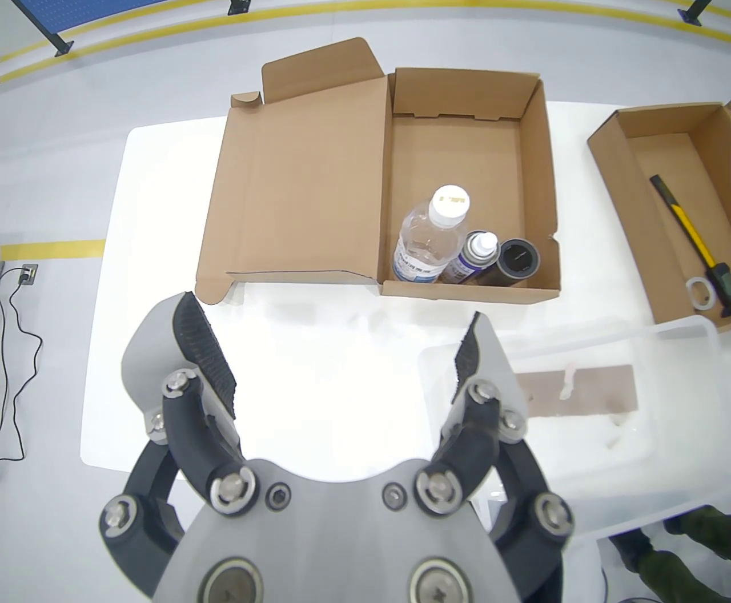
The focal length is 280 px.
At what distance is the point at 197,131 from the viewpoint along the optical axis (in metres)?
0.47

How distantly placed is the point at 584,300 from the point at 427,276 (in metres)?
0.25

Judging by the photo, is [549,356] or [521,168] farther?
[521,168]

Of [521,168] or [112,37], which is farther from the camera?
[112,37]

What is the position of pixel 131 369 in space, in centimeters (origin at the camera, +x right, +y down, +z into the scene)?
(-7.0, 2.1, 8.6)

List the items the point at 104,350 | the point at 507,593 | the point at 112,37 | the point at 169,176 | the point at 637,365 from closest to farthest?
1. the point at 507,593
2. the point at 637,365
3. the point at 104,350
4. the point at 169,176
5. the point at 112,37

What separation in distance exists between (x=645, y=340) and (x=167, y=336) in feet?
1.79

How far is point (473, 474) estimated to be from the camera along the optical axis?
66 mm

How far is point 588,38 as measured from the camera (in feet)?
4.60

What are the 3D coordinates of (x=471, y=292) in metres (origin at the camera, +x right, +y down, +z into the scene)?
(0.151, -0.015, 0.328)

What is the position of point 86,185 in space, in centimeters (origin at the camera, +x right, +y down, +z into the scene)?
(-143.3, -65.7, 140.8)

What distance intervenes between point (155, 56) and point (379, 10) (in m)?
1.41

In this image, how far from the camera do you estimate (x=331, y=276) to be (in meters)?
0.33

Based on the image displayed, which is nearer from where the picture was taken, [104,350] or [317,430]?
[317,430]

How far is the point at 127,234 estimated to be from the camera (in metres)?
0.45

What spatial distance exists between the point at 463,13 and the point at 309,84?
1.92 m

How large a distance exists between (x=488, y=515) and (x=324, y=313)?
345 mm

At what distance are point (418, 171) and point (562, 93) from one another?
5.361 ft

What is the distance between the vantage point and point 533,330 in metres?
0.37

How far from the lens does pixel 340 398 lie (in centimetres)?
37.9

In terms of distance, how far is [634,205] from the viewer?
1.159 feet

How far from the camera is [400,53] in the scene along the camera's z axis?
145.6 centimetres

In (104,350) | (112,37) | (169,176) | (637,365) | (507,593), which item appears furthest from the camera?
(112,37)
